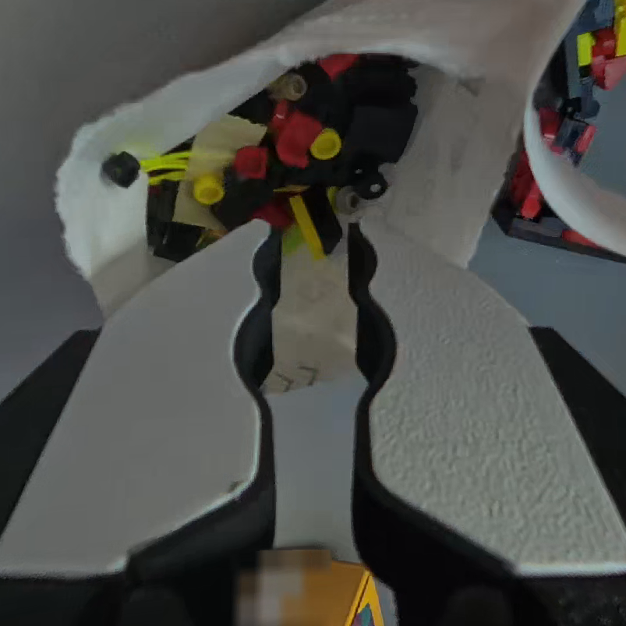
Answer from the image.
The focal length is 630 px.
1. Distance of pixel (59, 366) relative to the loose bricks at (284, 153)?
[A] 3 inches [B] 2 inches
[A]
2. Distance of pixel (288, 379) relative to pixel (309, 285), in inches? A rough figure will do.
1 inch
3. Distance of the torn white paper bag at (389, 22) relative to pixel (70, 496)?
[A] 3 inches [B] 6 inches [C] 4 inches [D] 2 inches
[C]
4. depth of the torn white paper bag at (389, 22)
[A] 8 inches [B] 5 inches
[B]
